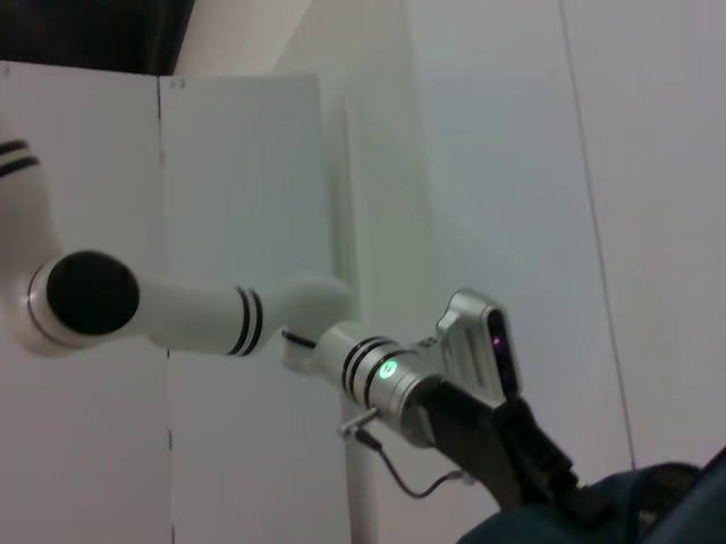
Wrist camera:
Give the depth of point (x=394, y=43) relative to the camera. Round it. about 1.2 m
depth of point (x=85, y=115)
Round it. about 1.4 m
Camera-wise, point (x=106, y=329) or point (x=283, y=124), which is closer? point (x=106, y=329)
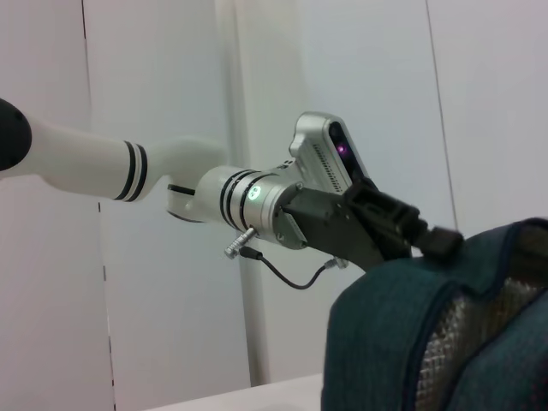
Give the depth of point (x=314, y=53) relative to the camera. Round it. about 1.0 m
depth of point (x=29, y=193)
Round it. about 1.4 m
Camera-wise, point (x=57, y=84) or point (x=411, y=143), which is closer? point (x=411, y=143)
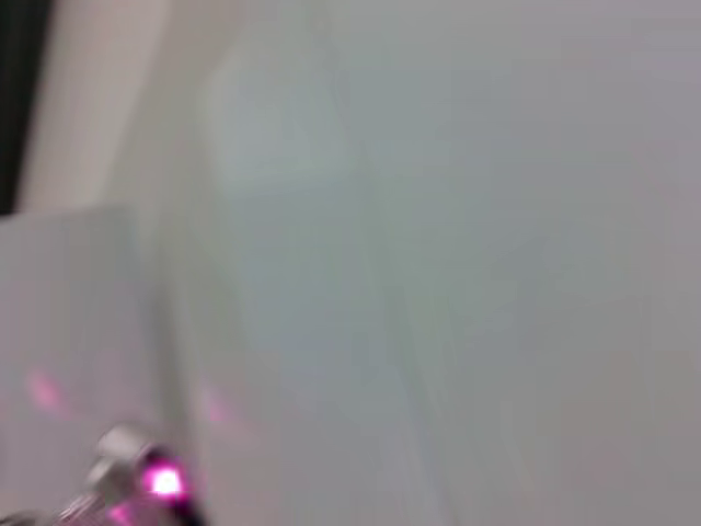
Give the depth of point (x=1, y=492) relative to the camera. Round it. about 1.1 m
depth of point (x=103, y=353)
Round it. about 1.2 m
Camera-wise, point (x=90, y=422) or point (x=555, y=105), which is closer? point (x=555, y=105)
